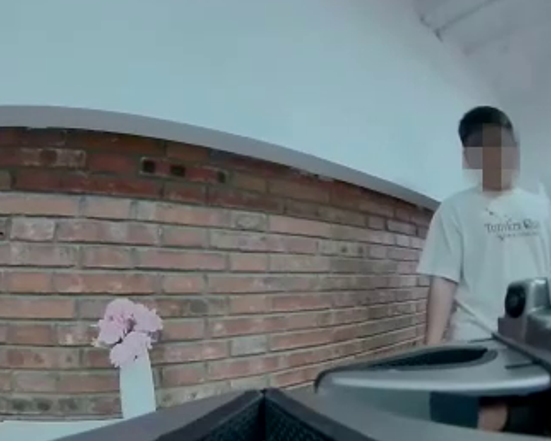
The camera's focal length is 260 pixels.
- The spot at pixel (385,303) or the spot at pixel (226,423): which one is farther away from the camera?
- Farther: the spot at pixel (385,303)
- Out of the spot at pixel (303,423) and the spot at pixel (468,101), which is closer in?
- The spot at pixel (303,423), I think.
- Work out how far the spot at pixel (284,356) is from the camera's viewpoint. Answer in centimeters. A rough figure will do.
- The depth is 69 cm.
- So is the spot at pixel (94,335) further from the camera than 37 cm, would you say?
- Yep.
- depth of the spot at pixel (189,135)
Answer in centimeters. A rough figure will do.
- 59 cm.
- Find the real distance, not the image one, between the spot at pixel (385,303) and the spot at pixel (303,423). Answer in centimeters. A rough figure will do.
- Estimated: 102 cm.
